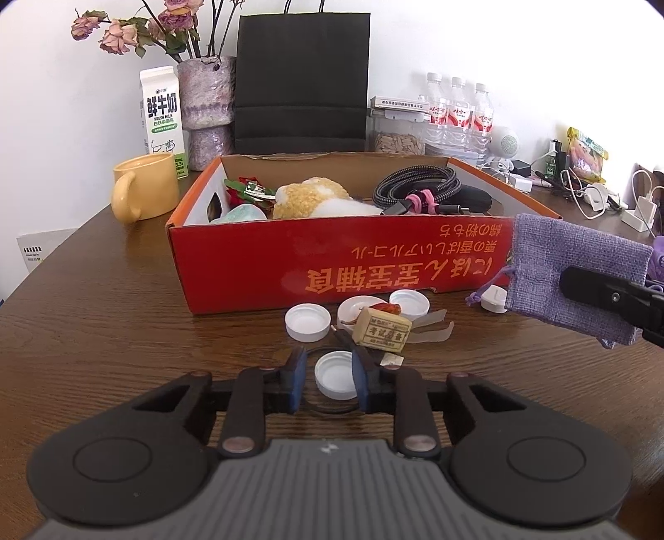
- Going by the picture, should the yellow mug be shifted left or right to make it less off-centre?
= right
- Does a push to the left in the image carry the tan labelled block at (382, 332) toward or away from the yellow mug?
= toward
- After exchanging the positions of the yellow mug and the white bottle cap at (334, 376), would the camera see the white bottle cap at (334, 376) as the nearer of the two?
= no
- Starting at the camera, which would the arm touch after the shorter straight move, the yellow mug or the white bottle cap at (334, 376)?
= the white bottle cap
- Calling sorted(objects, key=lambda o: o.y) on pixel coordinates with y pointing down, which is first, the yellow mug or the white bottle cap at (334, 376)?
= the yellow mug
